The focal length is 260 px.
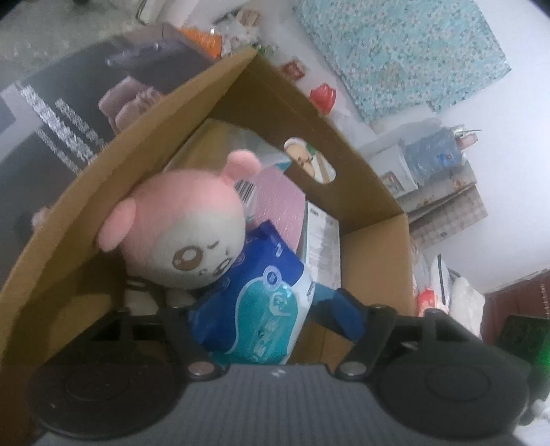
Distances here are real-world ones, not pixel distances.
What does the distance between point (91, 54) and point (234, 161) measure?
12.98 inches

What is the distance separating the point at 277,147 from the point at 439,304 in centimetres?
56.4

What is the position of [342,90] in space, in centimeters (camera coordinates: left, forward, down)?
(-42.7, 151.3, -97.2)

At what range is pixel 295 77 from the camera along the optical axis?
1.534m

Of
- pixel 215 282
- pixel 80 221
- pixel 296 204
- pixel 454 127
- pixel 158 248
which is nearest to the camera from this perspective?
pixel 80 221

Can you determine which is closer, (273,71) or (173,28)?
(273,71)

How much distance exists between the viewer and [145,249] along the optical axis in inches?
5.23

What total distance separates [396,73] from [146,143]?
1.769 meters

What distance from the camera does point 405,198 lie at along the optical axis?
1757 mm

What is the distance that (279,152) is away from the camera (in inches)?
10.49

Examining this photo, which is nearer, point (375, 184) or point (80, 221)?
point (80, 221)

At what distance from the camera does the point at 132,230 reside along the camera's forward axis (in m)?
0.129

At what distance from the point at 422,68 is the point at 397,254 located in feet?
5.313

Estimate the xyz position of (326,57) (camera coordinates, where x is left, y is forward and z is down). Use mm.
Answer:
(-305, 1366, -1142)

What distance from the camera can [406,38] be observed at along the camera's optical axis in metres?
1.110

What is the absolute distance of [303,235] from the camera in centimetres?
28.9

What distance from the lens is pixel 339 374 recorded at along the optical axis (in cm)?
6.0

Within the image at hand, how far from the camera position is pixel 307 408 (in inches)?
1.90

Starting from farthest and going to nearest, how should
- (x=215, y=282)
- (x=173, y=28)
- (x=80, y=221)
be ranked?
(x=173, y=28)
(x=215, y=282)
(x=80, y=221)

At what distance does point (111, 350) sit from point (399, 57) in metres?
1.829

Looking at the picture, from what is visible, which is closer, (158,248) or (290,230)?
(158,248)

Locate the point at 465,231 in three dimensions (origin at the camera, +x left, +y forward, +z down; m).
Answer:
(-1.672, 1.878, -0.024)

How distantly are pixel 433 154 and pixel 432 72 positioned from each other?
1.853 ft
